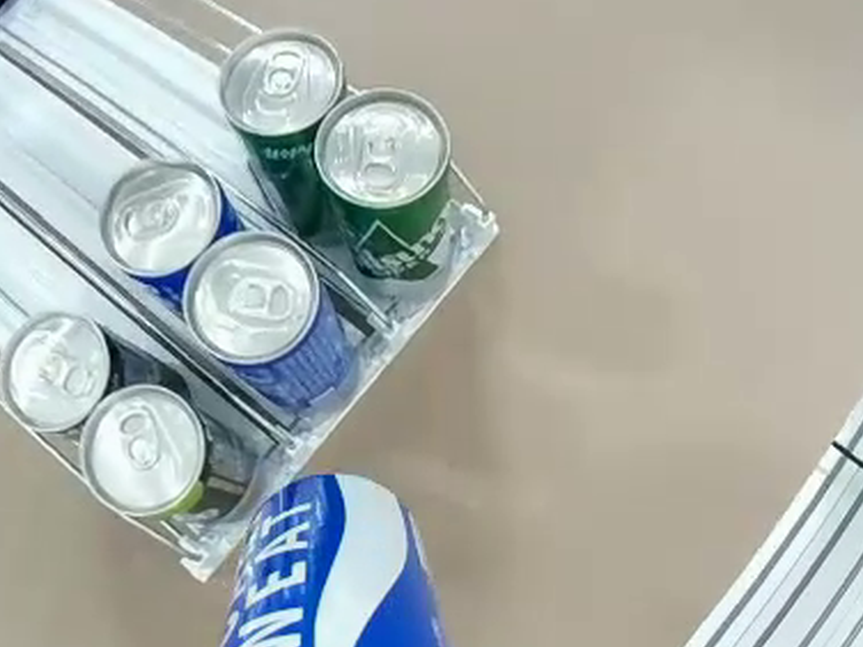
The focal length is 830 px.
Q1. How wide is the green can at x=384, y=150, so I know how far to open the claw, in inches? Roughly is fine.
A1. 2 in

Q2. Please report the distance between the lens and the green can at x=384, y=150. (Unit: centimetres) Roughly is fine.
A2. 30 cm

